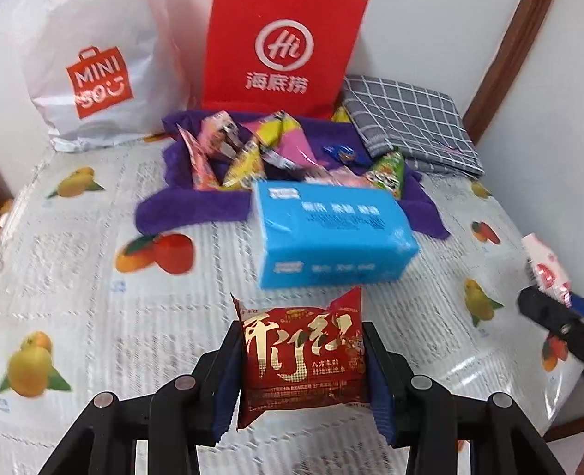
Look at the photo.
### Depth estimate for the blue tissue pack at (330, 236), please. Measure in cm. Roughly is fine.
The blue tissue pack at (330, 236) sits about 24 centimetres away.

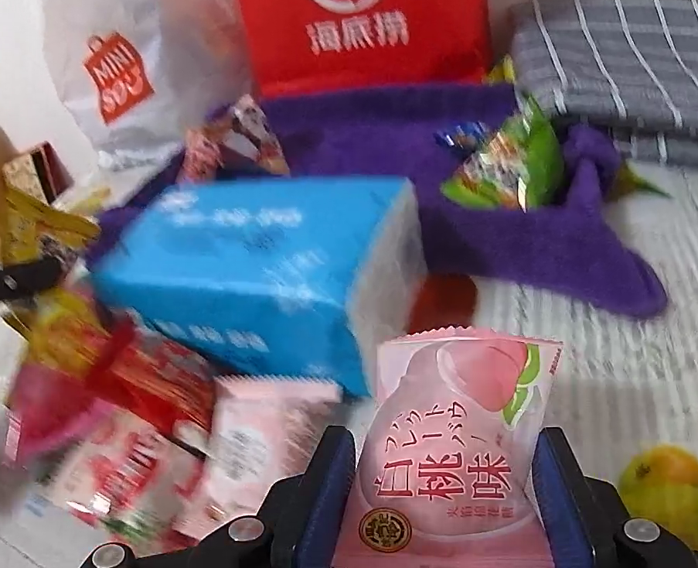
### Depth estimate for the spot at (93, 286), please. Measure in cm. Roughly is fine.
The spot at (93, 286) sits about 23 centimetres away.

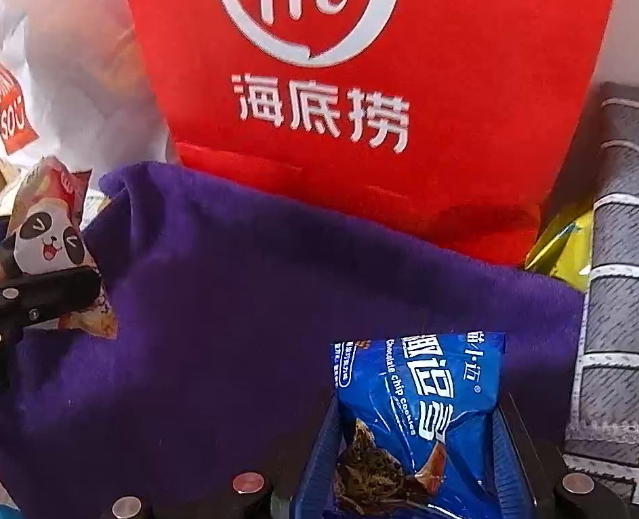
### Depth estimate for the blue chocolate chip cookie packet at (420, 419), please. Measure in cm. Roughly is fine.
The blue chocolate chip cookie packet at (420, 419) sits about 9 centimetres away.

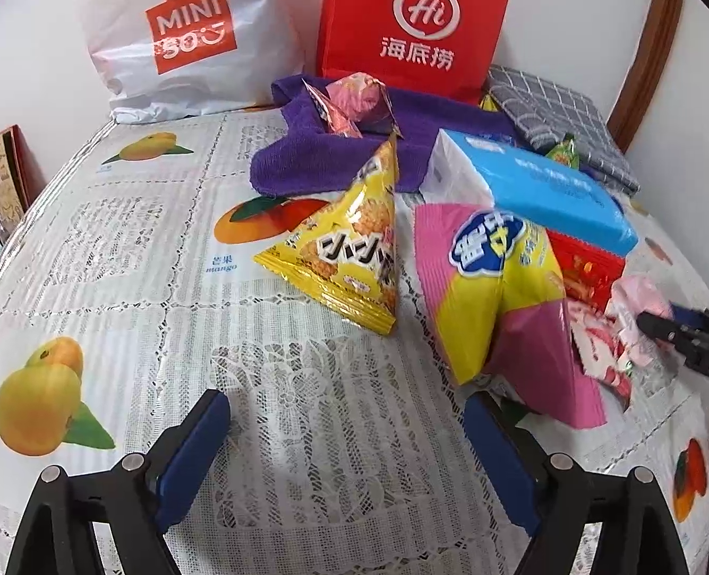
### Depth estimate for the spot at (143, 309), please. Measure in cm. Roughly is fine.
The spot at (143, 309) sits about 13 centimetres away.

